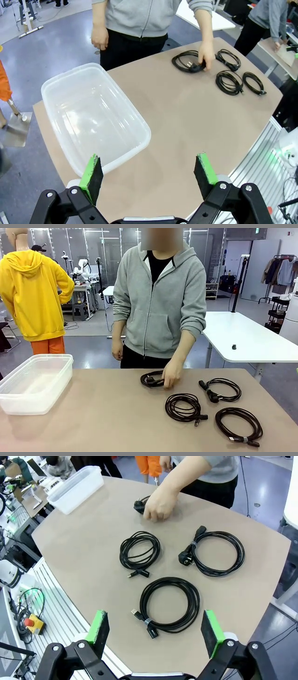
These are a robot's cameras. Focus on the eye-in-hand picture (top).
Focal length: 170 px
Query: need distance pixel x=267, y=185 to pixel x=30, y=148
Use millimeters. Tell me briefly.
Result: The 3D distance between pixel x=267, y=185 and pixel x=30, y=148 comes to 1767mm.
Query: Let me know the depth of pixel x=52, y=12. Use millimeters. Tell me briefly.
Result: From the viewpoint of this photo, pixel x=52, y=12 is 2664mm away.
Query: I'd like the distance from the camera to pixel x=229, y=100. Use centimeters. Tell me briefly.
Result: Measured from the camera, pixel x=229, y=100 is 69.4cm away.
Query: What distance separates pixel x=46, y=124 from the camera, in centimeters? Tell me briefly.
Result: The depth of pixel x=46, y=124 is 49.8cm.
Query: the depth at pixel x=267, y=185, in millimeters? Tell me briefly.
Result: Pixel x=267, y=185 sits 641mm from the camera.
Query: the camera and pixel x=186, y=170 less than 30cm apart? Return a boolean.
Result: false
